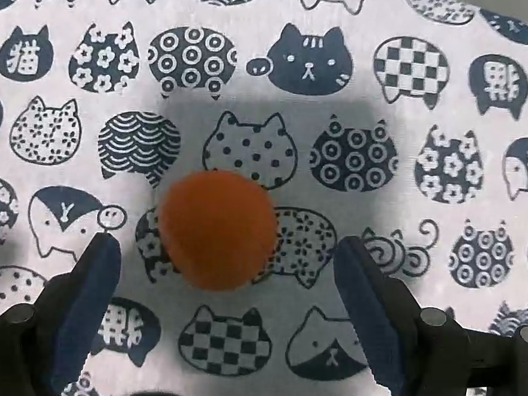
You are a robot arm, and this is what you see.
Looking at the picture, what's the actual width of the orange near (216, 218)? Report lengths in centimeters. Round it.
I'd put it at 4 centimeters.

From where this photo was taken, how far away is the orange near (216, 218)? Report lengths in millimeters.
Approximately 125 millimeters.

